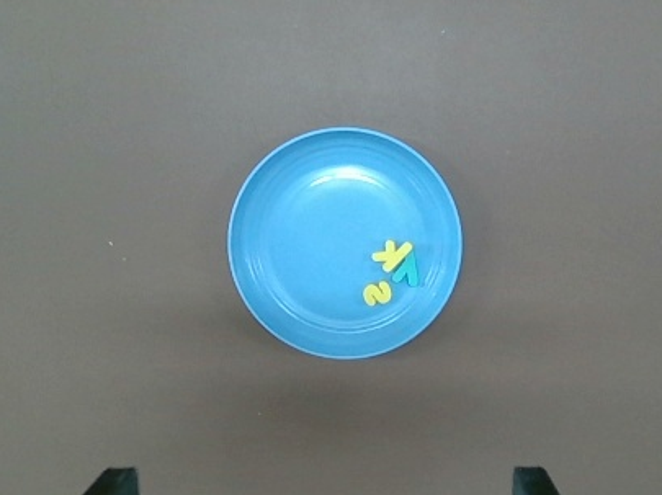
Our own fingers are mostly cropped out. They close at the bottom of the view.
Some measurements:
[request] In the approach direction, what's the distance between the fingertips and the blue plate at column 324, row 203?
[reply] Approx. 0.391 metres.
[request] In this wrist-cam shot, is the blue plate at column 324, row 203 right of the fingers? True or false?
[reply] False
